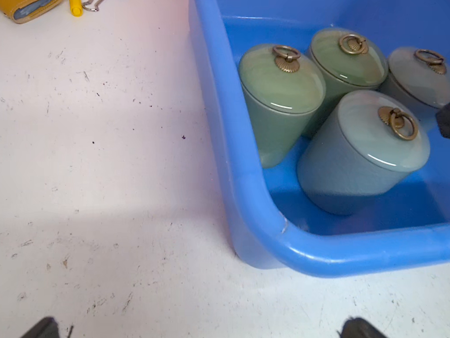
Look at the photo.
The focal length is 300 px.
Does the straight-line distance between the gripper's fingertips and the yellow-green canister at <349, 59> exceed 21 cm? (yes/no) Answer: Yes
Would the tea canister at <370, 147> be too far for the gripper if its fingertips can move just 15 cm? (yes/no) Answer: Yes
